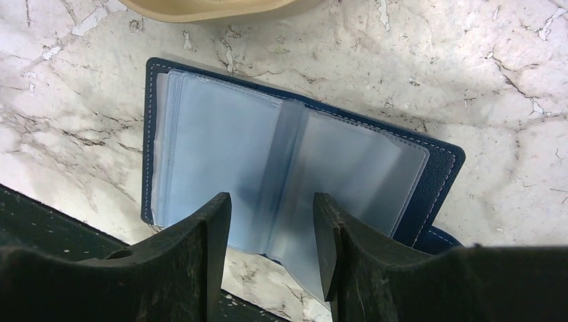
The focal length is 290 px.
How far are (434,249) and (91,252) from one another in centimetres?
24.1

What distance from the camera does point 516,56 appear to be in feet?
0.40

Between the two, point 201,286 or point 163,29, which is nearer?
point 201,286

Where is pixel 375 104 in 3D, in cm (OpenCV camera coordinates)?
(4.3, -2.8, 14.1)

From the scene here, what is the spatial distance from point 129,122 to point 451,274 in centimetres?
18.1

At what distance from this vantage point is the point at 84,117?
0.18 meters

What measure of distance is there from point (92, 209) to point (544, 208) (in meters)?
0.27

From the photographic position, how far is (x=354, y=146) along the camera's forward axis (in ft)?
0.47

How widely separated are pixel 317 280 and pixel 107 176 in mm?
151

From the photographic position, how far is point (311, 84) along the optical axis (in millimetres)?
143

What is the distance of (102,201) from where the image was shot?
20.0 centimetres

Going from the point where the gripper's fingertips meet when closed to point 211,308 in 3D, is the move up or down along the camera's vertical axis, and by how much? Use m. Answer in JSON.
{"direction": "down", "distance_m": 0.035}

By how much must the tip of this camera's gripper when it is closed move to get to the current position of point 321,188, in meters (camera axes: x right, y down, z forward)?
(0.026, -0.005, 0.006)

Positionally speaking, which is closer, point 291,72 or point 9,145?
point 291,72

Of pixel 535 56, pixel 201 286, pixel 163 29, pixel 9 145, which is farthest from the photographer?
pixel 9 145

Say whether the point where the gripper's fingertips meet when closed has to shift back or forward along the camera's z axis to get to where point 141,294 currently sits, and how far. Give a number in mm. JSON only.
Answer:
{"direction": "back", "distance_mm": 94}

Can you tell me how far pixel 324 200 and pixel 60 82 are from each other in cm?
17.0

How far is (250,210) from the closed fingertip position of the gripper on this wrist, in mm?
25

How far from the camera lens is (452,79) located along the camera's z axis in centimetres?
13.0

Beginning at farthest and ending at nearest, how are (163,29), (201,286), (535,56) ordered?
(163,29)
(535,56)
(201,286)

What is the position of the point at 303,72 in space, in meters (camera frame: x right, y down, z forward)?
(0.008, -0.044, 0.142)

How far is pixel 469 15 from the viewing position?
0.12m

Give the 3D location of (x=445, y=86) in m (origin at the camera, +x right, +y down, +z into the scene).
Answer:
(0.073, -0.035, 0.132)

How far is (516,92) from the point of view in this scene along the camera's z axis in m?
0.13

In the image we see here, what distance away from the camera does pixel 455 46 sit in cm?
12.5

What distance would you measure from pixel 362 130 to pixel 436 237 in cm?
7.2
